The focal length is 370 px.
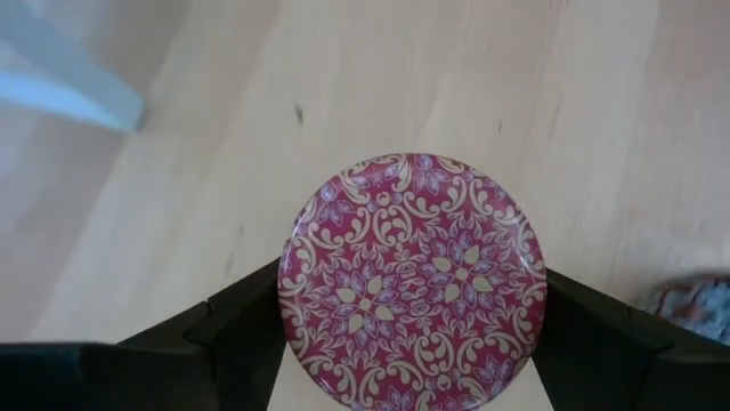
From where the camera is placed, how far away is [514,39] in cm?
18.8

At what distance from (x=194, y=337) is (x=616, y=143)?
19.4 centimetres

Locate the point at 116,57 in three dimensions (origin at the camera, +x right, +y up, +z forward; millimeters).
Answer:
(-134, 81, 194)

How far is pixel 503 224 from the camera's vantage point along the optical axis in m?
0.082

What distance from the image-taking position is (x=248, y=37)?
0.636 ft

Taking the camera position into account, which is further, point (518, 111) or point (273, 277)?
point (518, 111)

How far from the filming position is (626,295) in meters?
0.161

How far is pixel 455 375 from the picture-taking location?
0.272 ft

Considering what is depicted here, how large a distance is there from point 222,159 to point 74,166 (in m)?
0.076

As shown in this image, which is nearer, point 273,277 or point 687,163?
point 273,277

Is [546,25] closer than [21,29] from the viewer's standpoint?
No

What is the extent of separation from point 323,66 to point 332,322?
145mm

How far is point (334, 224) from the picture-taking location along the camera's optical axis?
0.275 feet

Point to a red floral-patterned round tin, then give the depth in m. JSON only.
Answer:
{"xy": [413, 283], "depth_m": 0.083}

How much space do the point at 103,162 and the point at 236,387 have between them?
166mm

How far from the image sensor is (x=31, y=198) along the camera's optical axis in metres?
0.180

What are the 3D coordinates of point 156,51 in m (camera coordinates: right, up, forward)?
(-0.112, 0.084, 0.194)

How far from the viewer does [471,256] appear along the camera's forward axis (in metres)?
0.082
